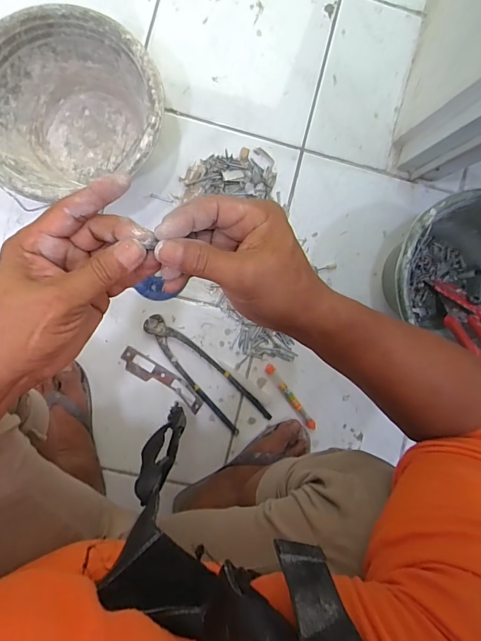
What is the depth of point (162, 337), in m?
0.666
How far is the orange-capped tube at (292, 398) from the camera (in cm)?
67.9
